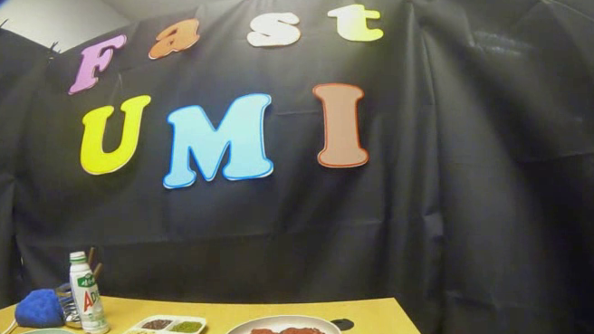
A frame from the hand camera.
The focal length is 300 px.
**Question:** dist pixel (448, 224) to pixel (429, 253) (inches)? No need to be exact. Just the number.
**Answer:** 3

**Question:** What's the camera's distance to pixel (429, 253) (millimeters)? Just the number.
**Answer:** 576

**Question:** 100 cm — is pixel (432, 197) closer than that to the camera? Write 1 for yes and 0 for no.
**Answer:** 1

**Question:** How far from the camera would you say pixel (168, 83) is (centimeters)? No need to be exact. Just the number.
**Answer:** 81

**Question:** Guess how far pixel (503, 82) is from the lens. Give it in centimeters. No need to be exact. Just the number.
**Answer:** 54

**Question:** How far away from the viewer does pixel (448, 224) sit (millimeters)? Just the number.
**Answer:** 582

